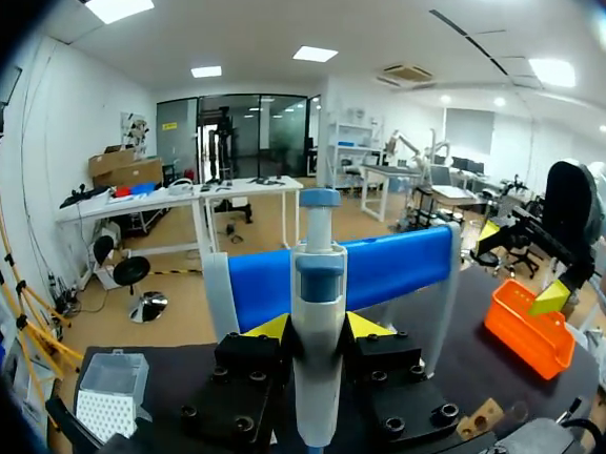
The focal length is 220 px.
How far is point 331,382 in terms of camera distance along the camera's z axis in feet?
0.319

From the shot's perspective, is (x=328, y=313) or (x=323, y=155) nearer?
(x=328, y=313)

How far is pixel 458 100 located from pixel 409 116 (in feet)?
4.602

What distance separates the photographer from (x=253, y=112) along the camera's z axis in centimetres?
502.2

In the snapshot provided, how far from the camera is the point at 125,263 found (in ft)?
4.109

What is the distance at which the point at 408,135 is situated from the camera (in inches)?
192.25

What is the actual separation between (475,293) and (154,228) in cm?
347.3

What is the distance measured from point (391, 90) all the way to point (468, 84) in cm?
209.6

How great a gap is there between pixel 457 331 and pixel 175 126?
20.066 ft

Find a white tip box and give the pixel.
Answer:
(110,394)

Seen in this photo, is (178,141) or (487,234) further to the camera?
(178,141)

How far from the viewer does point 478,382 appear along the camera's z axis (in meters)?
0.244

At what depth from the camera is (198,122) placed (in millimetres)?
4673

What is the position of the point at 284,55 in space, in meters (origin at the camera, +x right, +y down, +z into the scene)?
(-0.357, -2.894, 2.928)

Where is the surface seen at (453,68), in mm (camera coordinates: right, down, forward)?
(2299, -2515, 2210)

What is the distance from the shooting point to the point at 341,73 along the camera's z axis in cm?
376.4

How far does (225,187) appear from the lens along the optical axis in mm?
1668
